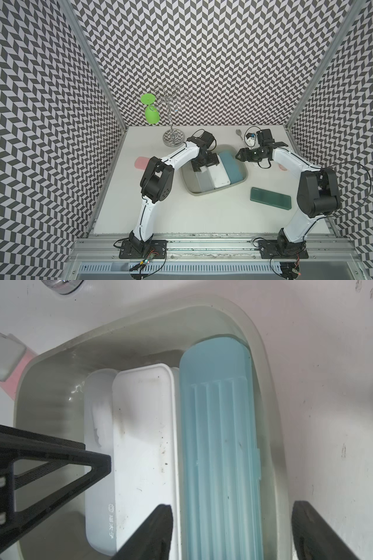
Sideways move to line up with the blue case at pixel x=219, y=442, please. Left by 0.2cm.
Give the depth of the blue case at pixel x=219, y=442 relative to the camera. 17.1cm.
